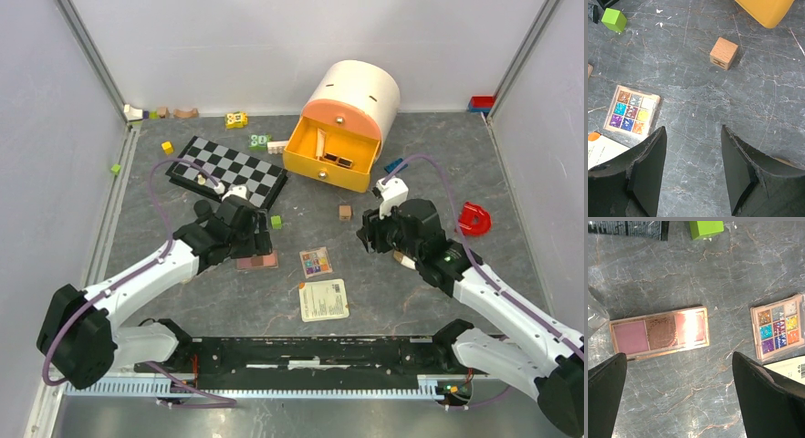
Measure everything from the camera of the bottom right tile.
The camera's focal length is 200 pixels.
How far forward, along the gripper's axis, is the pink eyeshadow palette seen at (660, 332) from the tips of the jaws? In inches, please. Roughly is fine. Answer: Approx. 2 inches.
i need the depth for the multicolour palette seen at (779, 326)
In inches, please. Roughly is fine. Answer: Approx. 10 inches.
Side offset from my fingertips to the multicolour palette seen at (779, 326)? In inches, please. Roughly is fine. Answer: 5 inches right.
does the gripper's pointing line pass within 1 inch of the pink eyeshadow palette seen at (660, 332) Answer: No.
